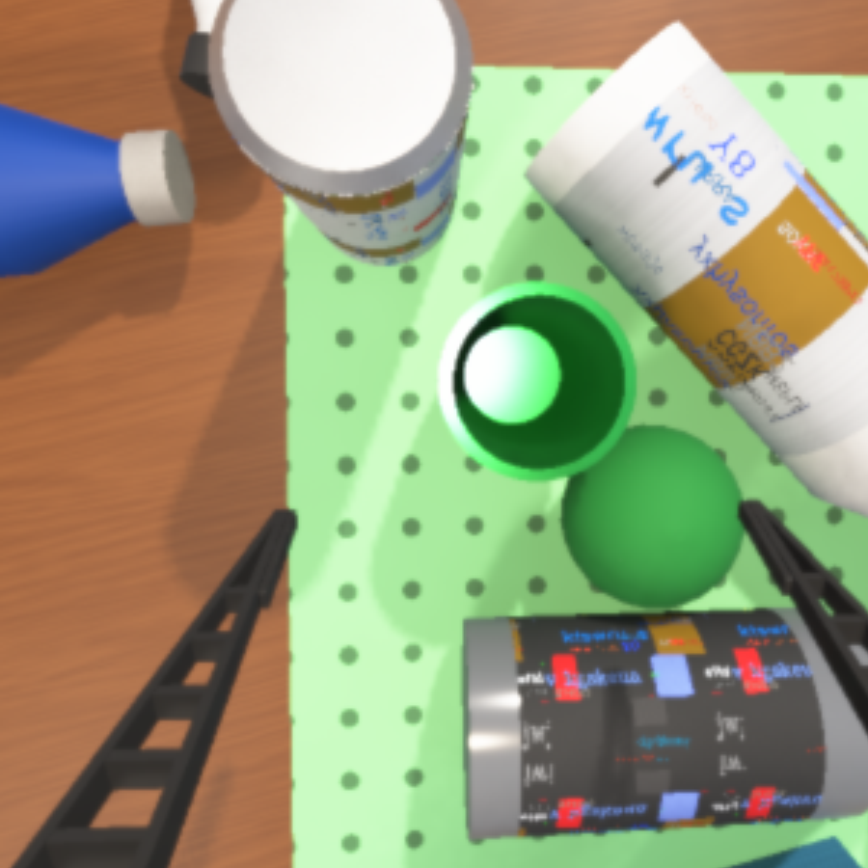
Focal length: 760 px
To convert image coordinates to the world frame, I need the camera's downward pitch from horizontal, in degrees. 84
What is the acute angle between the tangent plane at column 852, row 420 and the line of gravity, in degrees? 58
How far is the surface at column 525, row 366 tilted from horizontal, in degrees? 0
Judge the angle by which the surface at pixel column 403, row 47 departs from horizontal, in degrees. 0
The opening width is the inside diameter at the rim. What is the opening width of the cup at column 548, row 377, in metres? 0.05
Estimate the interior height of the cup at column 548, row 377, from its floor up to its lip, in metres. 0.07
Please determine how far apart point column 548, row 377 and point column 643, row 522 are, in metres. 0.07
